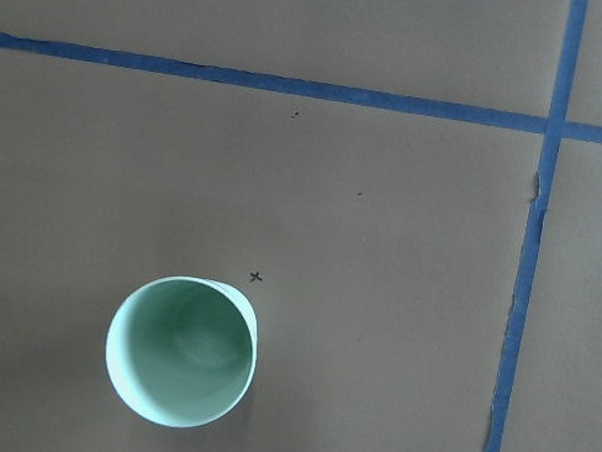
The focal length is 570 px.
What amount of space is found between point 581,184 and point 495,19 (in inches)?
4.50

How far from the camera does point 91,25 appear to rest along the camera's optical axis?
371mm

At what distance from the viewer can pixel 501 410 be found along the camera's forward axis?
35.5 cm

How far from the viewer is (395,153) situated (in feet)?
1.181

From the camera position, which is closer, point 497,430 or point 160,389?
point 160,389

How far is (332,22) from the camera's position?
0.363 m

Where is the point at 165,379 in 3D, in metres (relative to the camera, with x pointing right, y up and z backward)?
(-0.078, -0.089, -0.326)

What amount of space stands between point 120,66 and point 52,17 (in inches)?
2.20

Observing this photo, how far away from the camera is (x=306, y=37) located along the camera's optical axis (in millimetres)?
363

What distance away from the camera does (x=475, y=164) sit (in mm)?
357

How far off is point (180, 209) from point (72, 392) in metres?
0.141

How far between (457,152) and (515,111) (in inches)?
1.68

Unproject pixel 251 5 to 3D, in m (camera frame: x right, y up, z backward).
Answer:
(-0.032, 0.140, -0.365)

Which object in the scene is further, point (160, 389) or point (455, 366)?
point (455, 366)

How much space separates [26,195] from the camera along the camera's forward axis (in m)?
0.372

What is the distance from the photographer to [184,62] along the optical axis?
368 millimetres

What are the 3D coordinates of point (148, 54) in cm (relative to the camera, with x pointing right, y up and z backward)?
(-9.8, 11.0, -36.9)

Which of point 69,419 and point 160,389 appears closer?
point 160,389

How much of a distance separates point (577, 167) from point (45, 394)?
370 millimetres

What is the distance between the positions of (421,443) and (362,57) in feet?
0.805

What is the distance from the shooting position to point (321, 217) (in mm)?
362
